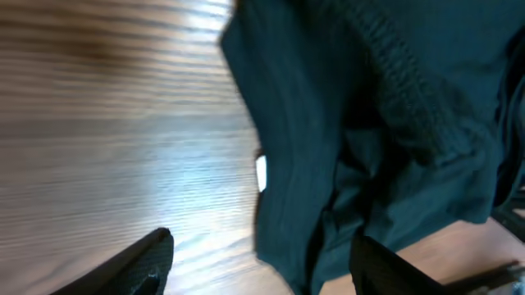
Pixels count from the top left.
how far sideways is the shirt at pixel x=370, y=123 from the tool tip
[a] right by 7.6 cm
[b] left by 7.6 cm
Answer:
a
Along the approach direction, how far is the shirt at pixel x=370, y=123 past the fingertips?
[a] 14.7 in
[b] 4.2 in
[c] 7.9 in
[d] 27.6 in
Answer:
b
